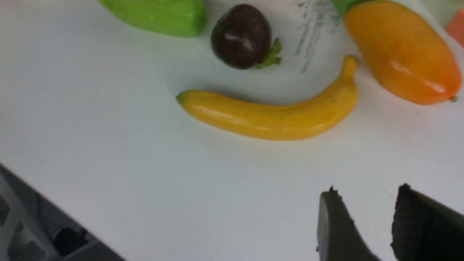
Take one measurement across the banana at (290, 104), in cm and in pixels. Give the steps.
Actual size ≈ 15.0 cm
Opposite edges: (206, 123), (357, 90)
Size in pixels = √((357 − 206)² + (123 − 90)²) = 155 px
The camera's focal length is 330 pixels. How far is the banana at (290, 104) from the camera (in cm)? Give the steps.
Depth = focal length × actual size ÷ size in pixels = 330 × 15.0 ÷ 155 = 31.9 cm
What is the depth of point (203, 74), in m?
0.37
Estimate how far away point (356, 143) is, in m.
0.33
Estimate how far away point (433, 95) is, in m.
0.29
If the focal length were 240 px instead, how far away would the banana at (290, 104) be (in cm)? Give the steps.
Depth = focal length × actual size ÷ size in pixels = 240 × 15.0 ÷ 155 = 23.2 cm
